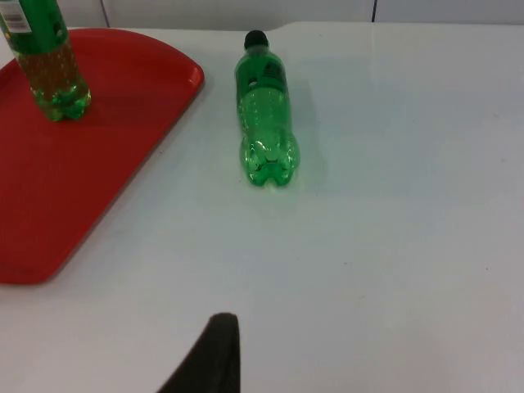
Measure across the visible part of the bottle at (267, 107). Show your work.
Real size ≈ 5.7 cm
Endpoints: (237, 110), (290, 106)
Size in the image = √((290 − 237)² + (110 − 106)²) = 53 px
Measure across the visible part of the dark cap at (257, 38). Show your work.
Real size ≈ 2.6 cm
Endpoints: (245, 40), (266, 37)
Size in the image = √((266 − 245)² + (40 − 37)²) = 21 px
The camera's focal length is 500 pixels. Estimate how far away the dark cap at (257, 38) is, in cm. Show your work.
Distance = focal length × real size ÷ size in the image = 500 × 2.6 ÷ 21 = 61.9 cm
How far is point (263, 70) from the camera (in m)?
0.543
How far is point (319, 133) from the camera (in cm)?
56.3
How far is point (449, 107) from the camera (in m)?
0.582
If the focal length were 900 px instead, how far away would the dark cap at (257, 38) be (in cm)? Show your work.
Distance = focal length × real size ÷ size in the image = 900 × 2.6 ÷ 21 = 111.4 cm
